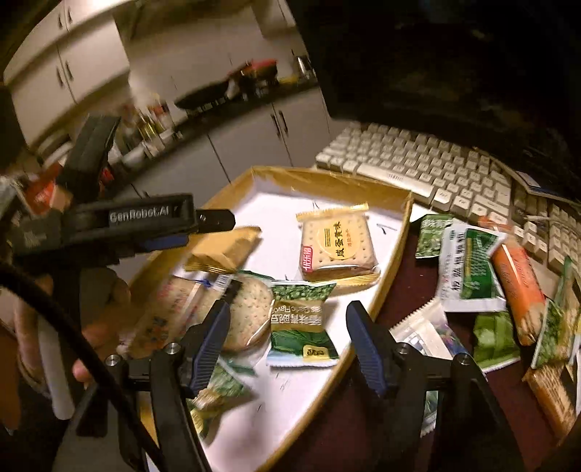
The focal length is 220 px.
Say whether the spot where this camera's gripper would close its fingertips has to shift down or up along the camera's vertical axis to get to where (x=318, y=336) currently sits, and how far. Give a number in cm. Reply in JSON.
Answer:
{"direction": "down", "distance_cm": 2.7}

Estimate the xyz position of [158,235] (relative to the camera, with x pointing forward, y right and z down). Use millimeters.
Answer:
(106, -70, -6)

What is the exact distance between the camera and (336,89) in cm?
29.8

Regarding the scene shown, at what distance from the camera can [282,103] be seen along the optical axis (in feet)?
3.15

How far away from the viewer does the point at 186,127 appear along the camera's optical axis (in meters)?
0.87

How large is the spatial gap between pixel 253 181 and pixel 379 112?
0.731 feet

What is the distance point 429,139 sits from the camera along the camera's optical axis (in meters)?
0.24

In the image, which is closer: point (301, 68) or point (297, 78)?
point (297, 78)

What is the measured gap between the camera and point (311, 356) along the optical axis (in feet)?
0.45

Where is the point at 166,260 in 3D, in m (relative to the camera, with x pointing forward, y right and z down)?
(0.232, -0.142, 0.017)

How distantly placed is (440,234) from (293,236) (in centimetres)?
14.8

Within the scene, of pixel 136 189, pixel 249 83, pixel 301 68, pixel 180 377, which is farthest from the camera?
pixel 301 68

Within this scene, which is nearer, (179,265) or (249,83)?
(179,265)

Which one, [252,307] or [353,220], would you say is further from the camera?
[353,220]

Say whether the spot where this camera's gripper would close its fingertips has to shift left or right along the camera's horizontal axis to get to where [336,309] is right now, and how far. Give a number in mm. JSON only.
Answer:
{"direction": "right", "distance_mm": 36}

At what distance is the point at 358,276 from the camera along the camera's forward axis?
173 millimetres

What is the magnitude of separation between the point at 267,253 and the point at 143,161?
2.676ft

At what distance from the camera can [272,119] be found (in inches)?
38.10

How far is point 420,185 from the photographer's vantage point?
20.6cm

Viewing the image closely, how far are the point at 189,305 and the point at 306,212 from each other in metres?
0.15

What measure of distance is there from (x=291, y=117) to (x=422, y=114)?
0.95 metres

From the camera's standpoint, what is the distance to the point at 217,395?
123 mm

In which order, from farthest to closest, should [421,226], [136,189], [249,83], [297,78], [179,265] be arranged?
[297,78], [249,83], [136,189], [179,265], [421,226]

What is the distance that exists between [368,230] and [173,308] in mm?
194

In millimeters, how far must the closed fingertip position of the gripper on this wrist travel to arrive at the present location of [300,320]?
24

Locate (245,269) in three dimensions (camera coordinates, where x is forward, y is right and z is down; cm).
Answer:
(22.4, -4.4, 2.3)

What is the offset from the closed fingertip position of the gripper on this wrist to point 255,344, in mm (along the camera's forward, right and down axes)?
(24, -26, 36)
